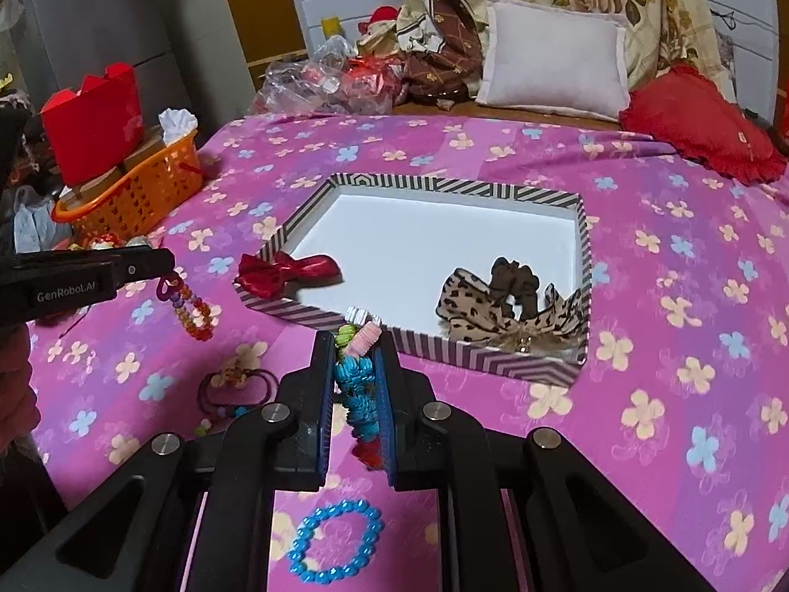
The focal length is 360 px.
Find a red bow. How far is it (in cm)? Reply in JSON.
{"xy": [260, 278], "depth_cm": 33.1}
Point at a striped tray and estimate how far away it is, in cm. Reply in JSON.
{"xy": [544, 370], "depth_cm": 21.9}
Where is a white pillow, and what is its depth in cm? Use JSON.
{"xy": [560, 61], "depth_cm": 68.0}
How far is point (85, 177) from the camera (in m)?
0.497
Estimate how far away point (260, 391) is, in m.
0.288
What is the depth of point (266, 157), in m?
0.715
